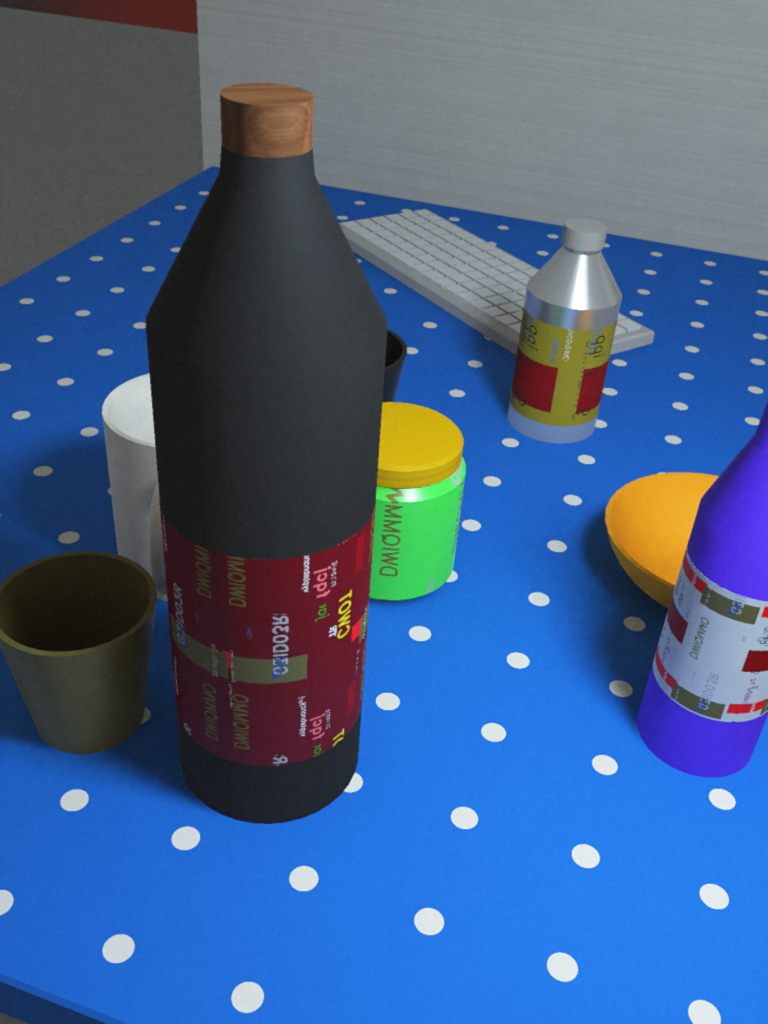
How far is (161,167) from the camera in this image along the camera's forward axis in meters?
3.317

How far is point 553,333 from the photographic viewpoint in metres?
0.721

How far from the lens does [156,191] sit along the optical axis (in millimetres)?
3120

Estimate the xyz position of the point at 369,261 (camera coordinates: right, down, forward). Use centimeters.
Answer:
(-1.5, -25.7, 104.1)

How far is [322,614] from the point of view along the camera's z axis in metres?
0.406

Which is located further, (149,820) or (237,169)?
(149,820)

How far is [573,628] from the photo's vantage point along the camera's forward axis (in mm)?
596

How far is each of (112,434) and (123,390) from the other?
4.7 centimetres

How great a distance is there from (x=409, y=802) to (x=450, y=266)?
65.0 centimetres

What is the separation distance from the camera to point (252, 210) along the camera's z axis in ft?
1.083

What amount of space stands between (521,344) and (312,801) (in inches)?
15.93

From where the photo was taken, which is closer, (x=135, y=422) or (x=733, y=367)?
(x=135, y=422)

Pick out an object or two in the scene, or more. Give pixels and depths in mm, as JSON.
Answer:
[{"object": "cup", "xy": [73, 618], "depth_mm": 517}]

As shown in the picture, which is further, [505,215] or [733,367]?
[505,215]

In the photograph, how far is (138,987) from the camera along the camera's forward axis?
40.3cm

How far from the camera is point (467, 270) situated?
3.275ft

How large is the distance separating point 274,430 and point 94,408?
461 millimetres

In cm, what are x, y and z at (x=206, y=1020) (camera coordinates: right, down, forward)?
(-6.9, 19.7, 39.4)
